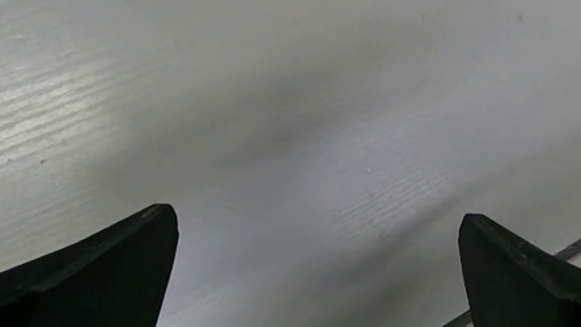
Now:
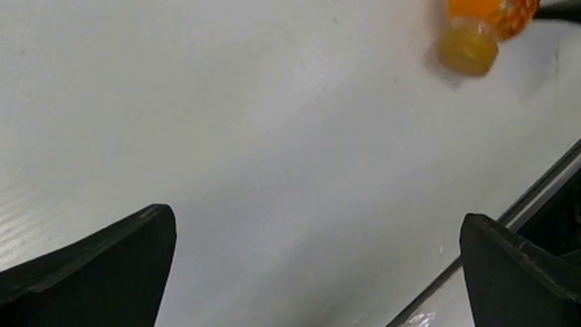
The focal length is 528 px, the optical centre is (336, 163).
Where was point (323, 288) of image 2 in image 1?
[372, 271]
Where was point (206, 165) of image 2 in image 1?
[251, 96]
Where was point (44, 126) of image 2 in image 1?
[48, 15]
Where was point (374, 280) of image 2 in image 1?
[437, 271]
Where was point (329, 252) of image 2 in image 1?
[389, 228]
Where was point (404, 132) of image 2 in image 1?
[517, 89]
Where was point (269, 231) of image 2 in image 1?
[318, 191]
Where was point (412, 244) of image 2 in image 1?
hidden
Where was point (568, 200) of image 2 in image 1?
out of view
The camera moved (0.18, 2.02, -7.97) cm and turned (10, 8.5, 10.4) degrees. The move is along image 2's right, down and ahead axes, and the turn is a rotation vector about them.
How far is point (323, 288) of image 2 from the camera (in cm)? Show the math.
Match in image 1: (372, 271)
Lens distortion: small
With the camera's turn undone = (372, 271) rotated by (-10, -8.5, -10.4) degrees = (322, 369)
Parallax in y = 369 - 288 = 81 px
Pixels from centre = 369 - 163 = 206 px
Depth = (focal length · move down - pixels from centre · move ahead) / parallax = (528 · 2.02 - 206 · (-7.97)) / 81 = (1066.56 - (-1641.82)) / 81 = 2708.38 / 81 = 33.4 cm
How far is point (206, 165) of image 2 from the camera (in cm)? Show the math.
Match in image 1: (251, 96)
Lens distortion: small
With the camera's turn undone = (251, 96) rotated by (-10, -8.5, -10.4) degrees = (166, 212)
Parallax in y = 212 - 165 = 47 px
Pixels from centre = 212 - 163 = 49 px
Depth = (focal length · move down - pixels from centre · move ahead) / parallax = (528 · 2.02 - 49 · (-7.97)) / 47 = (1066.56 - (-390.53)) / 47 = 1457.09 / 47 = 31.0 cm
